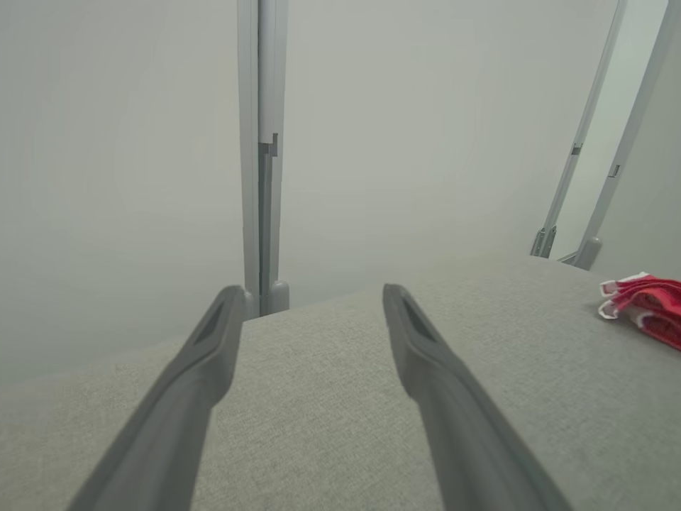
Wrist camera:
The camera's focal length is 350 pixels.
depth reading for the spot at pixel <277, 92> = 52.3 centimetres
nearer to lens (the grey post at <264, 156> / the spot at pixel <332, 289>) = the grey post at <264, 156>
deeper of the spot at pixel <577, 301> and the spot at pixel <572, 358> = the spot at pixel <577, 301>
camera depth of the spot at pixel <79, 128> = 38.6 centimetres
